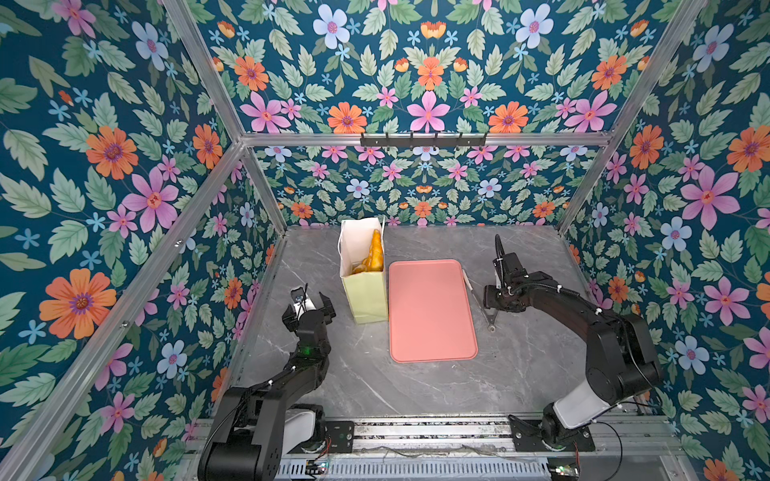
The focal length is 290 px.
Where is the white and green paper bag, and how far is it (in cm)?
(366, 292), 83.4 cm
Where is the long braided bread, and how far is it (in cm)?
(374, 261), 89.2 cm
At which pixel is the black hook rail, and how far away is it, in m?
(386, 142), 0.937 m
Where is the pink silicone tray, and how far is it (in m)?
(431, 316), 0.972 m
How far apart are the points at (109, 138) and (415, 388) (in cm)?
89.3
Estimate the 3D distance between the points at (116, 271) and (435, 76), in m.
0.87
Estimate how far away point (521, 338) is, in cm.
92.7
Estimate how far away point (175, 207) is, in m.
0.72
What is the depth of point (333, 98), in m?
0.86
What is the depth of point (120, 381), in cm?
58.5
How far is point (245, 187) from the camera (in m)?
1.02
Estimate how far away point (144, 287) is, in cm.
59.7
